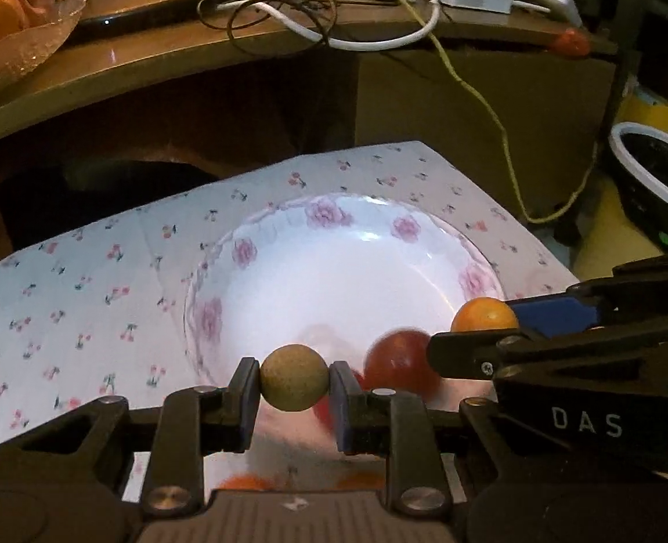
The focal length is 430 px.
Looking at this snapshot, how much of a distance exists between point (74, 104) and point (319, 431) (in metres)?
0.253

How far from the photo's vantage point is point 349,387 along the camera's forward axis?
0.117m

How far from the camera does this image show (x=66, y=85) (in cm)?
22.3

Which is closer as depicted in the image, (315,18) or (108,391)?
(108,391)

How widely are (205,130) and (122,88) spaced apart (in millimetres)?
130

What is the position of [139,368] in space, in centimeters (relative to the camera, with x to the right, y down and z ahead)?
(-11.2, 5.7, 22.9)

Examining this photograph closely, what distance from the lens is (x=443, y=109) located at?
40.3cm

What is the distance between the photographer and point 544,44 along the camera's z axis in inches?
16.42

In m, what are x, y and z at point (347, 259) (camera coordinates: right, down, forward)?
(0.009, -0.008, 0.283)

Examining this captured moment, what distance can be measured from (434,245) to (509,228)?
0.300ft

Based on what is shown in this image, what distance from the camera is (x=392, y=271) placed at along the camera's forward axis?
10.92 inches

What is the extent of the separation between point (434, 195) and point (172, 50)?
23.3 centimetres

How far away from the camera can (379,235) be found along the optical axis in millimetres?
289

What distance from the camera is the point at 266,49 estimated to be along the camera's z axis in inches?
11.20

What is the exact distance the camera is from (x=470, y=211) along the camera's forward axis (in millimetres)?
335

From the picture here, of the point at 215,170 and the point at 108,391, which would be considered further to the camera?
the point at 215,170

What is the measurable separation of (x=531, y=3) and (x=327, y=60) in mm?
401

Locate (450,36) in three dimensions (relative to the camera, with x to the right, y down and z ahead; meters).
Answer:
(0.118, -0.226, 0.365)

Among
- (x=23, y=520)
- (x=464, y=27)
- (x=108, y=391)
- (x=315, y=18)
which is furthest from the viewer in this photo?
(x=464, y=27)

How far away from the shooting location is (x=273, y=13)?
0.954 feet

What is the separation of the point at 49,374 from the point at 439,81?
1.326 ft

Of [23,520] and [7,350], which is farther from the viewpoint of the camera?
[7,350]

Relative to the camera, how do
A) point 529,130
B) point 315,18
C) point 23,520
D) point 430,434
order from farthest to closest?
point 529,130, point 315,18, point 430,434, point 23,520
